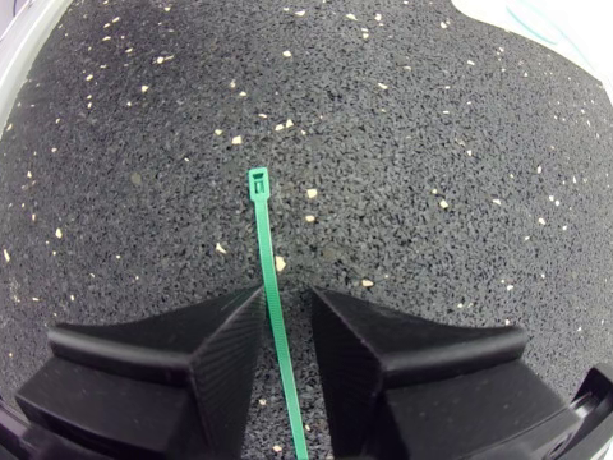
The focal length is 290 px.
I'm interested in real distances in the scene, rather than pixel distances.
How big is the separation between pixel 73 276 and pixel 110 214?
0.040 meters

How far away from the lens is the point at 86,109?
12.8 cm

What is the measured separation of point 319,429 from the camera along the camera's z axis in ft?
0.350

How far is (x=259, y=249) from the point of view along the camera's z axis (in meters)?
0.119

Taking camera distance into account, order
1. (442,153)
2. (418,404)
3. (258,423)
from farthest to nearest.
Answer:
(442,153), (258,423), (418,404)

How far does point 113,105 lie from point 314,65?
11.8 centimetres

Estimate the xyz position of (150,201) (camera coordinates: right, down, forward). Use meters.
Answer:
(-0.072, -0.013, 0.120)

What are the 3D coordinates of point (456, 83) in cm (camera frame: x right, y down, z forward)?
(9.0, -8.4, 13.9)

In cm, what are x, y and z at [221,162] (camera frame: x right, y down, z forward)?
(-3.8, -3.0, 12.5)

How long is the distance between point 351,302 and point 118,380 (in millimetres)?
61

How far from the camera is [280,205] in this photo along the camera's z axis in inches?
4.82

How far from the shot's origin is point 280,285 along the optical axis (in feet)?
0.384

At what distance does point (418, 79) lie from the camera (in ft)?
0.451

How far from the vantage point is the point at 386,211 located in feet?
0.406

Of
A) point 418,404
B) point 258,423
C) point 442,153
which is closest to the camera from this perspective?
point 418,404

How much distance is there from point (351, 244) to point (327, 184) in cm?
2.8

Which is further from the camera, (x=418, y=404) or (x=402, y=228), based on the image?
(x=402, y=228)

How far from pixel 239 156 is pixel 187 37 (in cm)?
9.5

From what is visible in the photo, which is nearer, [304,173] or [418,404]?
[418,404]

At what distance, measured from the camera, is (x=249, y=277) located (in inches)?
4.60

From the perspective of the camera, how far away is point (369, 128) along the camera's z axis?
0.130 m

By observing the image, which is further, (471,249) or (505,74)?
(505,74)
